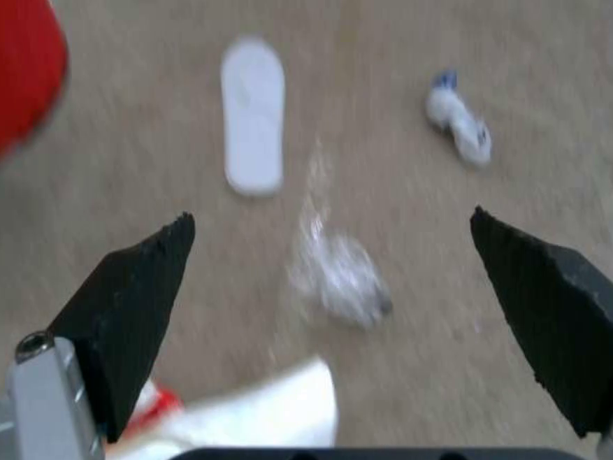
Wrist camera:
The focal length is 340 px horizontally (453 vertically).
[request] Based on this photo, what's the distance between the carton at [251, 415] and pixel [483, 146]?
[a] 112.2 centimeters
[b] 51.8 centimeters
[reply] b
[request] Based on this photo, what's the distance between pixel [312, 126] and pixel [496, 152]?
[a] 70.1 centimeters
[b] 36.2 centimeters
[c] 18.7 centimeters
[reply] b
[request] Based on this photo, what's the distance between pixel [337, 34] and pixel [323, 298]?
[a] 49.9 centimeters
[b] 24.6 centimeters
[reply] a
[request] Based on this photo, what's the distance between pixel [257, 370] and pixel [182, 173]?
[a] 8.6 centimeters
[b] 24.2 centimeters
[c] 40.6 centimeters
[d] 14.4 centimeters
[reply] b
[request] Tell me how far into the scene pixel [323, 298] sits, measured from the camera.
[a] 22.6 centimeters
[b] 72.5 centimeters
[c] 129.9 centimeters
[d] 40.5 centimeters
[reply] d
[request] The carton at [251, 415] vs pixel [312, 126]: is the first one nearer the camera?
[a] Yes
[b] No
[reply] a
